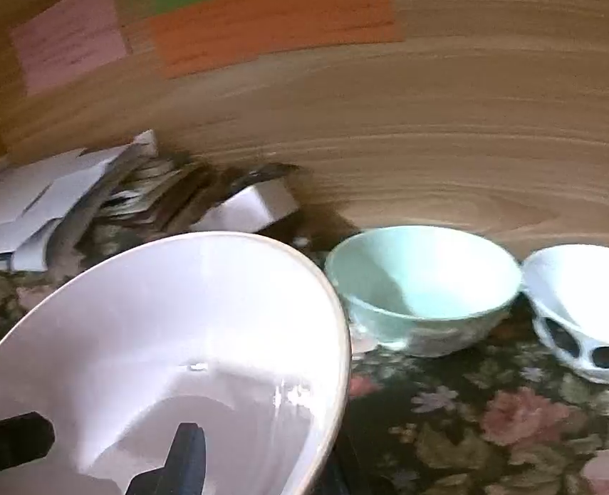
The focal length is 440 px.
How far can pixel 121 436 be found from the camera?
0.154 metres

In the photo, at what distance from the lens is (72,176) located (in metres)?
0.336

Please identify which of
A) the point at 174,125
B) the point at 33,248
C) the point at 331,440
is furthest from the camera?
the point at 174,125

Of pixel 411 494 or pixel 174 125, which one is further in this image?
pixel 174 125

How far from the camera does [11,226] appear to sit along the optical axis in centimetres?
30.4

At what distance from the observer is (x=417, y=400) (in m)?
0.262

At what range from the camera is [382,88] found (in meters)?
0.336

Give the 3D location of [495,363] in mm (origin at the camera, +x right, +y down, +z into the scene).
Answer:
(134, 75, 278)

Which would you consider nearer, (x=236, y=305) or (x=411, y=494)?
(x=236, y=305)

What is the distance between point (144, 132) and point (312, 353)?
1.172ft

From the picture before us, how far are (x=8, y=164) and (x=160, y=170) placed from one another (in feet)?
0.857

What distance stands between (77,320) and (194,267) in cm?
6.0

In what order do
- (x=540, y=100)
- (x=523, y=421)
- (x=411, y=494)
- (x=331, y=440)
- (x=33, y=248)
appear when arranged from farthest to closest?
1. (x=540, y=100)
2. (x=33, y=248)
3. (x=523, y=421)
4. (x=411, y=494)
5. (x=331, y=440)

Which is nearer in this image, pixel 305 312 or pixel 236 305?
pixel 305 312

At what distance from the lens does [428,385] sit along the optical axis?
10.71 inches

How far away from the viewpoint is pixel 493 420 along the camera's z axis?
0.778 feet

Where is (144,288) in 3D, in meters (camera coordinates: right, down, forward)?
(-0.067, 0.016, 0.176)

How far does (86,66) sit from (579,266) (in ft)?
1.591

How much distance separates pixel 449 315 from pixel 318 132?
186 millimetres

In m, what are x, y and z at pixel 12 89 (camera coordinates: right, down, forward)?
(-0.327, -0.204, 0.409)

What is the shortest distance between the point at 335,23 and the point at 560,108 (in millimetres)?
187

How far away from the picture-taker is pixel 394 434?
0.795 ft

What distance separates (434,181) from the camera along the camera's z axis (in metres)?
0.363
